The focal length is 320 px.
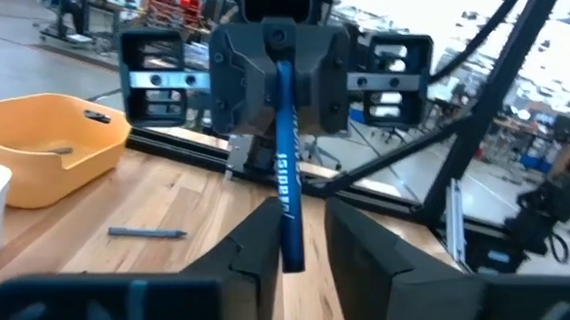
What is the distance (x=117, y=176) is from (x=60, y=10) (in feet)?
18.055

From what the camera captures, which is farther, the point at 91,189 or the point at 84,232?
the point at 91,189

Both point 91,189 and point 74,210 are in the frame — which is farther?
point 91,189

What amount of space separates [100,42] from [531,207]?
5656 millimetres

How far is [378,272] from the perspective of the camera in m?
0.062

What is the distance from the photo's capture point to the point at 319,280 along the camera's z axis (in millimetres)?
394

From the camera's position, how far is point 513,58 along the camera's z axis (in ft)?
1.736

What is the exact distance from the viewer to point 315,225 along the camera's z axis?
1.690 ft

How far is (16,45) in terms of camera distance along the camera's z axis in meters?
3.953

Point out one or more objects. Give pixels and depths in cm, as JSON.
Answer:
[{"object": "blue pen", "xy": [287, 166], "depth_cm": 11.3}]

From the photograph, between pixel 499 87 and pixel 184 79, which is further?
pixel 499 87

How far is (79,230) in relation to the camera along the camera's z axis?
348 mm

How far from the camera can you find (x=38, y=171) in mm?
328

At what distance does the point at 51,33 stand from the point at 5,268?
5.737 metres

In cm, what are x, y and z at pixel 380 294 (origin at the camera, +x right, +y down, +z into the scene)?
(1.9, 2.6, 6.2)

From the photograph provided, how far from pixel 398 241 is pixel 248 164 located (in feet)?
1.751

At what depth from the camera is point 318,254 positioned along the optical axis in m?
0.446

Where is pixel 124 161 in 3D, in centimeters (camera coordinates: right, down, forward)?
(-26.8, 0.2, 51.9)
